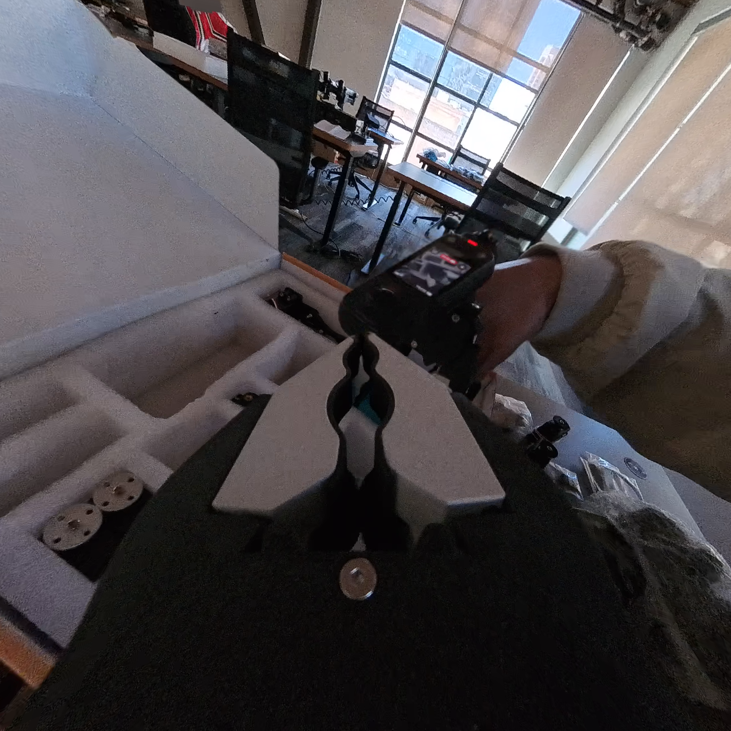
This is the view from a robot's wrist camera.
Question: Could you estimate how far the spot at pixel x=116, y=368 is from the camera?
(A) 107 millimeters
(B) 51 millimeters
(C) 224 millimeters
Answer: C

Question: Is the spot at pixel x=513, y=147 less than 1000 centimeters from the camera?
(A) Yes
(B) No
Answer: A

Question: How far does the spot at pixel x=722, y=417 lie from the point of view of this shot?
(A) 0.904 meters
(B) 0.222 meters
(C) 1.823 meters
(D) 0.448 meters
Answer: B

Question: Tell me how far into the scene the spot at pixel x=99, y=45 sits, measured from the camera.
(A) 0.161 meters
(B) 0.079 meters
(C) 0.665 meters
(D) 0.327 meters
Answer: D

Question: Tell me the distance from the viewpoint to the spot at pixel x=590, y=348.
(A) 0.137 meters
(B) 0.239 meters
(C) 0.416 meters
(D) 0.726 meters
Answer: B

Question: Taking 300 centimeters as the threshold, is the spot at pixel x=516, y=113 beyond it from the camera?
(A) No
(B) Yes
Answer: B

